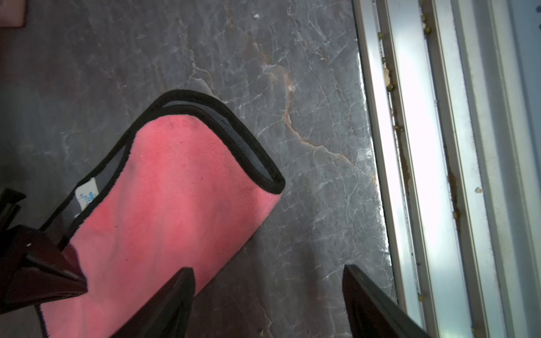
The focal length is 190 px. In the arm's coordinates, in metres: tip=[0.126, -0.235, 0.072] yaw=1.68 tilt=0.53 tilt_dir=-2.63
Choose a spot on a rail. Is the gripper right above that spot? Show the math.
Rail: at (409, 146)
Spot straight below the gripper: (286, 233)
Gap right in the picture ≈ 0.092 m
Gap up in the picture ≈ 0.066 m
Picture right, in the arm's axes = (cos(yaw), sin(yaw)) = (cos(1.68), sin(1.68)) = (-0.109, 0.994)
Picture up, in the arm's axes = (-sin(yaw), cos(yaw)) = (-0.994, -0.109)
Move = gap right × picture right + gap up × picture up = 0.092 × (-0.109, 0.994) + 0.066 × (-0.994, -0.109) = (-0.076, 0.084) m
Target = tip + move = (0.126, -0.235) + (-0.076, 0.084) = (0.050, -0.151) m
Distance to move = √((-0.076)² + 0.084²) = 0.113 m
Lined up (within 0.02 m)? 0.113 ≥ 0.02, so no
